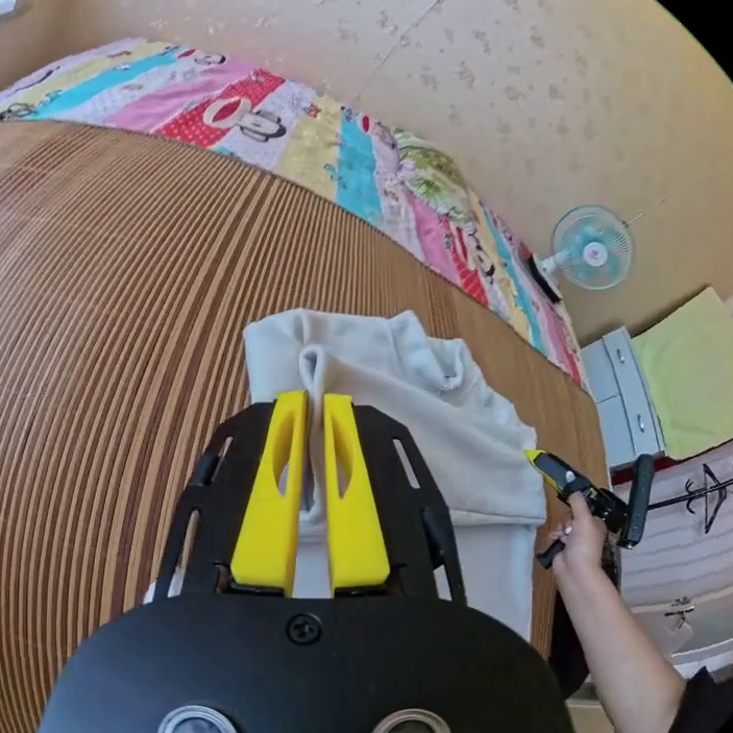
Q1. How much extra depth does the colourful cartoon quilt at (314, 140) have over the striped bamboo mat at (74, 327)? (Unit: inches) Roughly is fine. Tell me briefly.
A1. Estimated 17 inches.

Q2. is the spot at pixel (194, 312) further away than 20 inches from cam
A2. No.

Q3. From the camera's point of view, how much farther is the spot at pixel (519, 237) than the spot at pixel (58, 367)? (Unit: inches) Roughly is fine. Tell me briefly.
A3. Looks like 49 inches.

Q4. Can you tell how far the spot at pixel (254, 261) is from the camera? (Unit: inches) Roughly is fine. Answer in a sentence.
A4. It's 13 inches away.

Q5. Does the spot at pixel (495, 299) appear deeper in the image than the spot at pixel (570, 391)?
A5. No.

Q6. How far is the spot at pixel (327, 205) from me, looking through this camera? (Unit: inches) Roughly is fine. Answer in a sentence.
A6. I'd say 19 inches.

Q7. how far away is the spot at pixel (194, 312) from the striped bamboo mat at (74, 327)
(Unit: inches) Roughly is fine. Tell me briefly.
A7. Around 5 inches, point to point.

